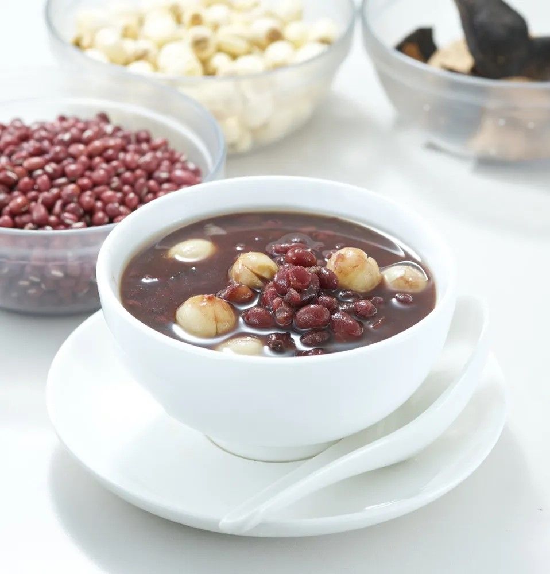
estimated width of the white ceramic bowl seen at (266, 383) - 4 inches
est. length of the white saucer - 6 inches
the white saucer depth - 18 inches
the white ceramic bowl seen at (266, 383) range from camera - 17 inches
